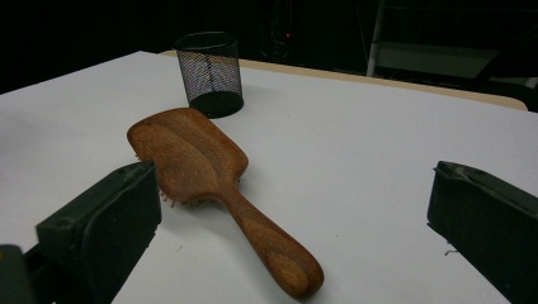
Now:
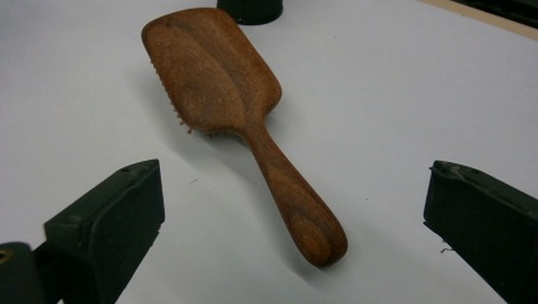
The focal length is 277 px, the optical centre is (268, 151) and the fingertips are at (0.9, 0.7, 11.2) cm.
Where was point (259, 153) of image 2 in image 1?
[234, 209]
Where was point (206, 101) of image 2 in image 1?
[184, 175]
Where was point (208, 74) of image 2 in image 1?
[184, 154]
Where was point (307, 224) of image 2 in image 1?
[283, 260]
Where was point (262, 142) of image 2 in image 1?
[235, 200]
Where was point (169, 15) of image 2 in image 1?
[149, 117]
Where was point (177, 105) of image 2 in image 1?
[160, 184]
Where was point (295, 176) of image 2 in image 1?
[267, 223]
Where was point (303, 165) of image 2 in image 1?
[276, 217]
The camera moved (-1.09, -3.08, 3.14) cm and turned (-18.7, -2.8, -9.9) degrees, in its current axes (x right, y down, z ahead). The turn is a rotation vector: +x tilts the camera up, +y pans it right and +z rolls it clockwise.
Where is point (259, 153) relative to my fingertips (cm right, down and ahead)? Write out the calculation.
In image 1: (234, 209)
Lens distortion: small
Without the rotation = (234, 209) rotated by (18.7, 2.8, 9.9) degrees = (247, 113)
Shift in y = 113 - 153 = -40 px
Pixels from centre = 113 - 151 = -38 px
Depth = (focal length * move down - pixels from centre * move ahead) / shift = (277 * (-3.08) - (-38) * 3.14) / (-40) = (-853.16 - (-119.32)) / (-40) = -733.84 / (-40) = 18.3 cm
Right of the camera = (x - centre x) * depth / focal length = (259 - 268) * 18.3 / 277 = -0.6 cm
Down from the camera = (y - centre y) * depth / focal length = (153 - 151) * 18.3 / 277 = 0.1 cm
Offset = (right, down, depth) - fingertips = (-0.6, 0.1, 18.3) - (0.9, 0.7, 11.2) = (-1.5, -0.6, 7.1) cm
Would the fingertips close on that exact spot? no
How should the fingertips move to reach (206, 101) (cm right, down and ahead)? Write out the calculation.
In image 1: (184, 175)
Lens distortion: small
Without the rotation = (184, 175) rotated by (18.7, 2.8, 9.9) degrees = (201, 70)
Shift in y = 70 - 101 = -31 px
Pixels from centre = 70 - 151 = -81 px
Depth = (focal length * move down - pixels from centre * move ahead) / shift = (277 * (-3.08) - (-81) * 3.14) / (-31) = (-853.16 - (-254.34)) / (-31) = -598.82 / (-31) = 19.3 cm
Right of the camera = (x - centre x) * depth / focal length = (206 - 268) * 19.3 / 277 = -4.3 cm
Down from the camera = (y - centre y) * depth / focal length = (101 - 151) * 19.3 / 277 = -3.5 cm
Offset = (right, down, depth) - fingertips = (-4.3, -3.5, 19.3) - (0.9, 0.7, 11.2) = (-5.2, -4.2, 8.1) cm
Would the fingertips close on that exact spot? no
